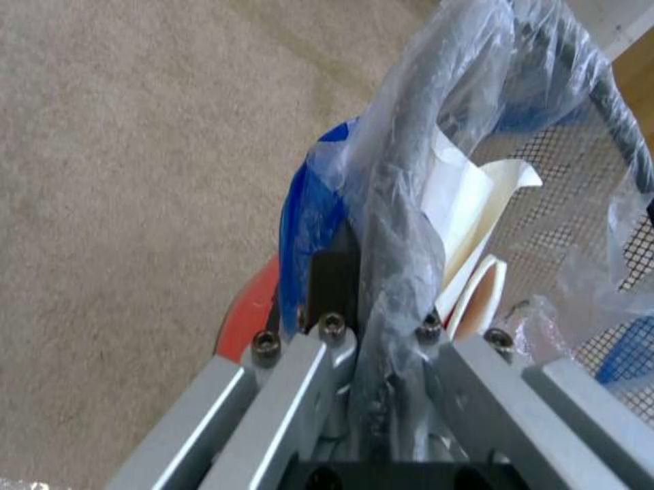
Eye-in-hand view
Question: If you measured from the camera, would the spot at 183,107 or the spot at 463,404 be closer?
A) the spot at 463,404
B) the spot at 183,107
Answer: A)

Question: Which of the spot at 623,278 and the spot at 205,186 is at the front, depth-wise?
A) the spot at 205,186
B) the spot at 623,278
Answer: B)

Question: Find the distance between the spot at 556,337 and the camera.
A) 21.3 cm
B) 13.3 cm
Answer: A)

